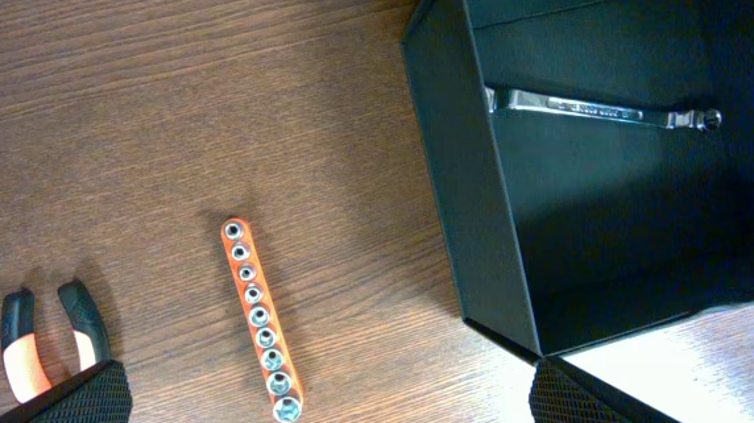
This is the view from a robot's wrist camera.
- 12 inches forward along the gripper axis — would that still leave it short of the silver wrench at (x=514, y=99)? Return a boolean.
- False
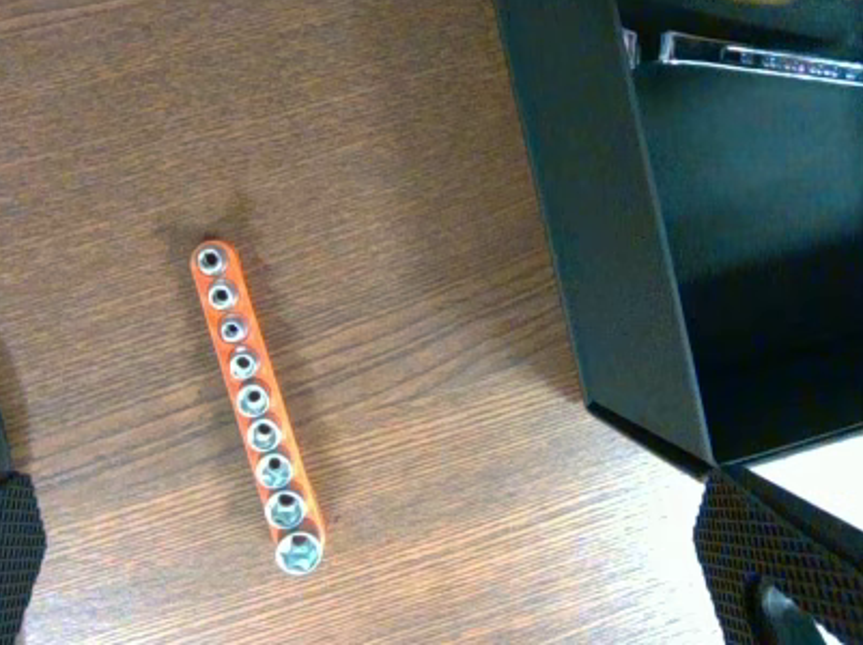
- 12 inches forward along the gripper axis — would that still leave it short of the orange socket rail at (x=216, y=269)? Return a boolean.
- False
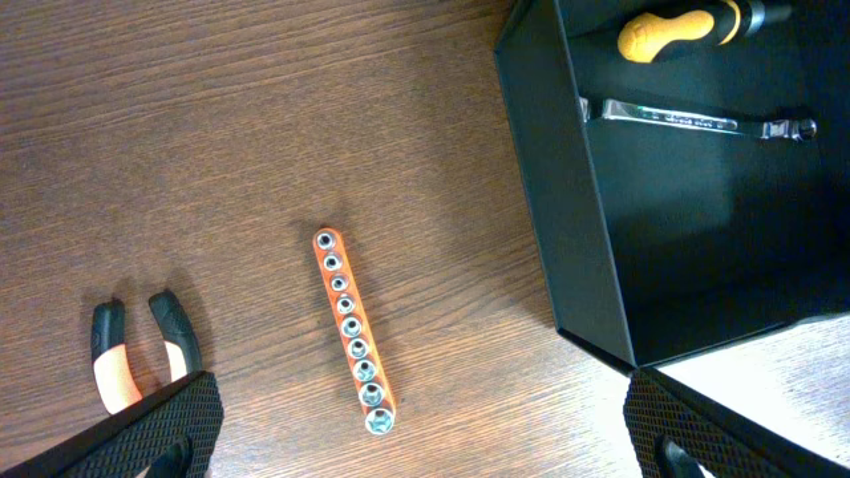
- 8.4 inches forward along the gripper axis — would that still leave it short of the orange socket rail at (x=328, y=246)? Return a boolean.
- False
